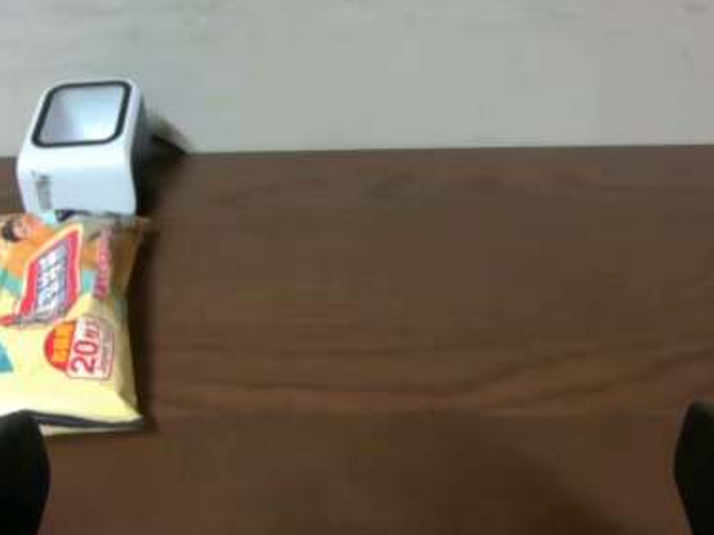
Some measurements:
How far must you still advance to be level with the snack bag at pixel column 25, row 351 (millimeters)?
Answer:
About 178 millimeters
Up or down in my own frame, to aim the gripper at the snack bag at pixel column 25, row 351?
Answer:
Down
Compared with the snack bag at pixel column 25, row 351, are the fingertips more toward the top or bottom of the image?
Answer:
Bottom
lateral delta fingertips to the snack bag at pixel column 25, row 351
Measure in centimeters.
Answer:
16.0 centimeters to the left
